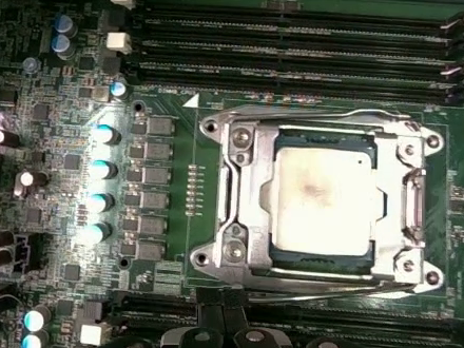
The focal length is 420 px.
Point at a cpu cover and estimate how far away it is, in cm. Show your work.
Position in the image: (248, 198)
Opposite edges: (218, 203), (424, 204)
Apparent size = sqrt((424 - 218)^2 + (204 - 203)^2) = 206 px
Actual size ≈ 8.4 cm
Distance from the camera = focal length * actual size / apparent size = 420 * 8.4 / 206 = 17.1 cm
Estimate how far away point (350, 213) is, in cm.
16.6
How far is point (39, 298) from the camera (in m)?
0.174
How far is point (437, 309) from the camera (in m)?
0.168
